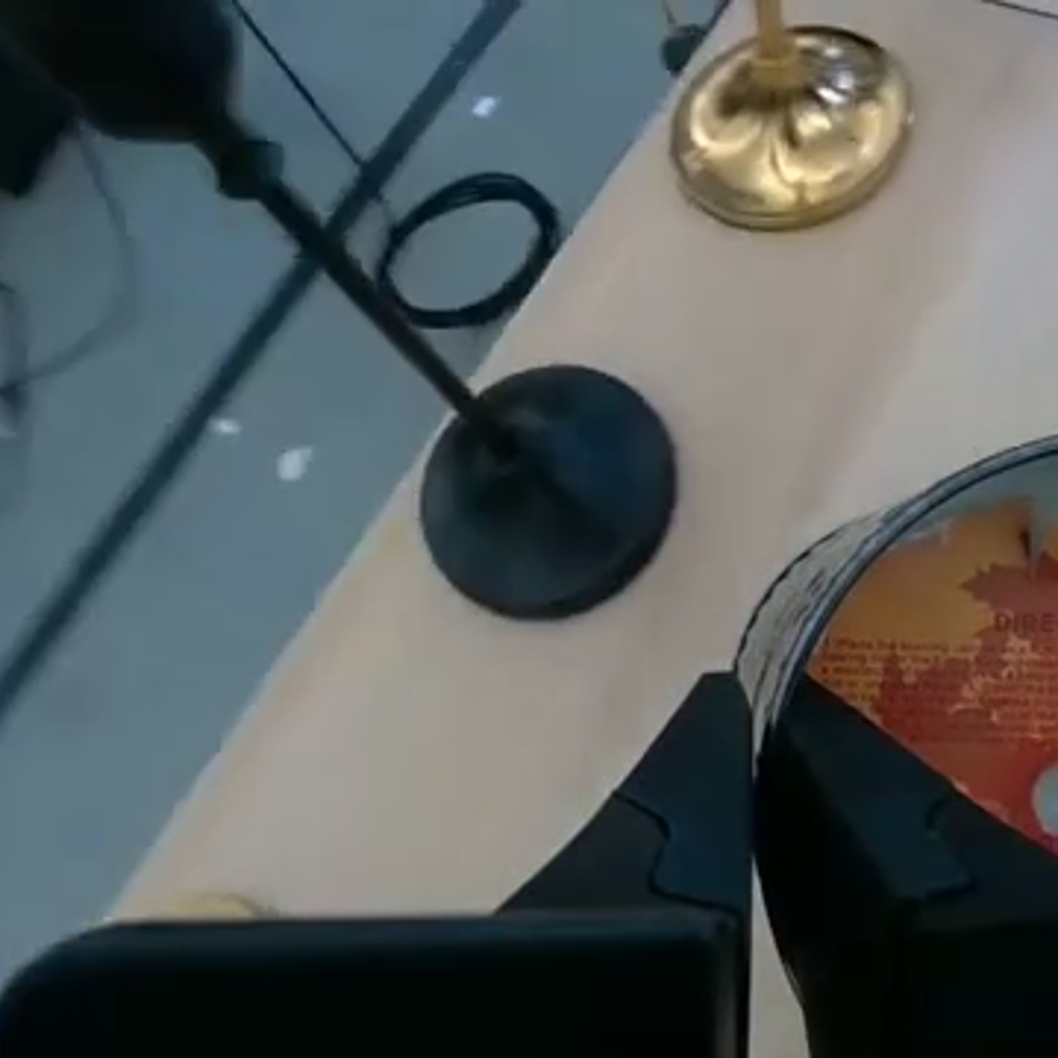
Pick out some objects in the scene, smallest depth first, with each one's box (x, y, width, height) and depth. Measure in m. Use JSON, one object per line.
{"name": "gold candlestick", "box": [670, 0, 241, 229], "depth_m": 0.256}
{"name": "coiled black cable", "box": [232, 0, 332, 329], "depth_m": 1.561}

